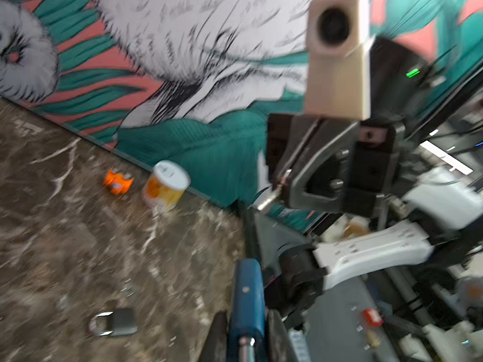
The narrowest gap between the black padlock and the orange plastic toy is 19.3 centimeters.
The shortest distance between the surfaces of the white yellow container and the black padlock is 19.7 centimeters.
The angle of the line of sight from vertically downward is 65 degrees.
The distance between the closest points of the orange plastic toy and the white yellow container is 2.3 centimeters.
